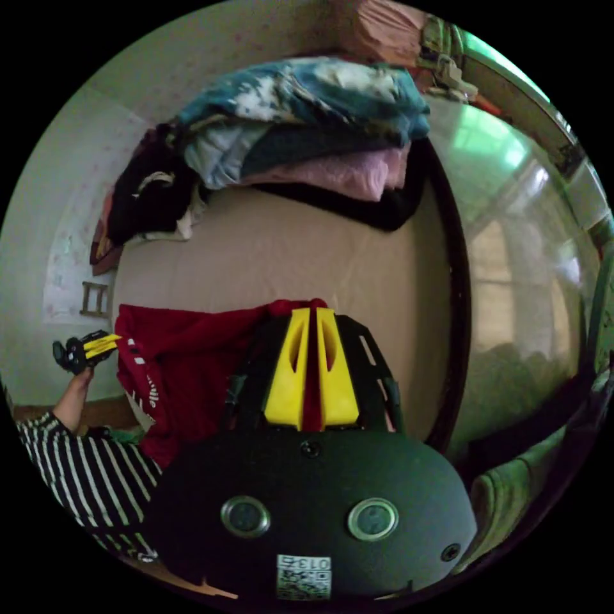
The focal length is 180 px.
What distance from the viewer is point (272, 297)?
0.853 feet

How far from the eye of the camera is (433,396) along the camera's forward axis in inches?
7.48

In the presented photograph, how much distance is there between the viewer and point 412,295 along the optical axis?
20.7 centimetres

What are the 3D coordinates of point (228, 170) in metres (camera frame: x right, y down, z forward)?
(-0.111, -0.194, 0.185)

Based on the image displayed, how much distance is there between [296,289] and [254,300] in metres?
0.070

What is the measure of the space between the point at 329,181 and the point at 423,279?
183mm

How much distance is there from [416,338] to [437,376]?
0.060 m

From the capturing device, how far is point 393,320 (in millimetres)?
213

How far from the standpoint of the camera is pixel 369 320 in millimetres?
221

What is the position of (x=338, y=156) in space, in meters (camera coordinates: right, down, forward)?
(0.040, -0.215, 0.191)

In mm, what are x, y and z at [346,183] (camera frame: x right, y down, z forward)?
(48, -169, 197)

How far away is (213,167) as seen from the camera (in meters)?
0.174

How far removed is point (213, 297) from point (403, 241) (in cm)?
31.7

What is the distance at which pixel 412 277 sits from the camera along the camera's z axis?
20.8 centimetres

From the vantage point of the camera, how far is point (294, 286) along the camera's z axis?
0.827 feet

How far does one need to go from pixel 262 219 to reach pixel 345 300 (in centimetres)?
19.5

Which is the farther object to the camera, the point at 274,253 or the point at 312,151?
the point at 274,253

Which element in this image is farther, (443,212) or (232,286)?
(232,286)

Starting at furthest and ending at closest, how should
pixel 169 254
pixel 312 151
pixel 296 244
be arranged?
pixel 169 254, pixel 296 244, pixel 312 151

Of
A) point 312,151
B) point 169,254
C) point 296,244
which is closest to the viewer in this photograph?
point 312,151

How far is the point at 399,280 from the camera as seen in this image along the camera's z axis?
0.213 meters

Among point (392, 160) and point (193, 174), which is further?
point (193, 174)

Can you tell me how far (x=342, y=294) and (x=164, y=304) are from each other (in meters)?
0.406
